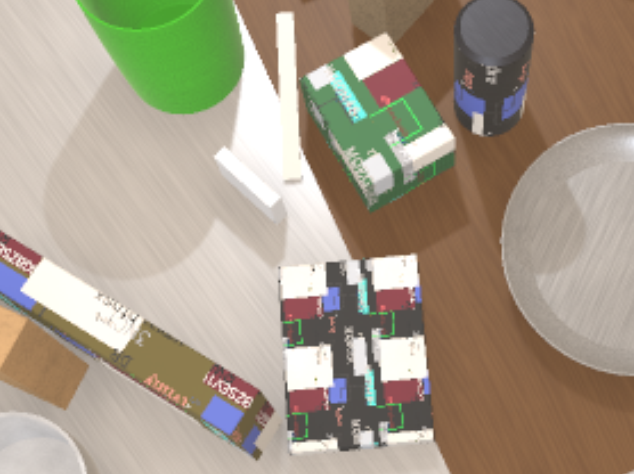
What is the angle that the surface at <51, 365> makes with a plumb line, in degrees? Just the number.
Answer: 0
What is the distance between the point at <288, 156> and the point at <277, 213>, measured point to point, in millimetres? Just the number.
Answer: 54
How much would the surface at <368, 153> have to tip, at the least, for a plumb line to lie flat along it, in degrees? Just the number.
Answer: 90
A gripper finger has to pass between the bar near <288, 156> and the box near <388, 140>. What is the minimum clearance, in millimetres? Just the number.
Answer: 7
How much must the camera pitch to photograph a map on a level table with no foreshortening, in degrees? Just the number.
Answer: 18
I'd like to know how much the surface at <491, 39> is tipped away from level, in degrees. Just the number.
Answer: 0
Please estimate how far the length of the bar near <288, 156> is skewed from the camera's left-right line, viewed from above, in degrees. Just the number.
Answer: 87
